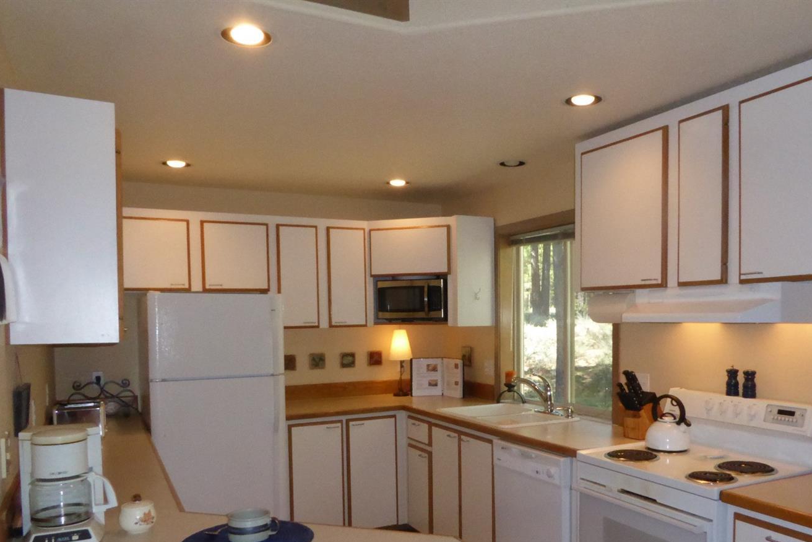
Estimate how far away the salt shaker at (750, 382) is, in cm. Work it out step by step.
Endpoints: (749, 369), (749, 398)
Real size ≈ 12.5 cm
Size in pixels = 398 - 369 = 29 px
Focal length ≈ 640 px
Distance from the camera = focal length · real size / size in pixels = 640 · 12.5 / 29 = 275.9 cm
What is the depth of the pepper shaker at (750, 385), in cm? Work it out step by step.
Endpoints: (749, 369), (749, 398)
Real size ≈ 12.5 cm
Size in pixels = 398 - 369 = 29 px
Distance from the camera = focal length · real size / size in pixels = 640 · 12.5 / 29 = 275.9 cm
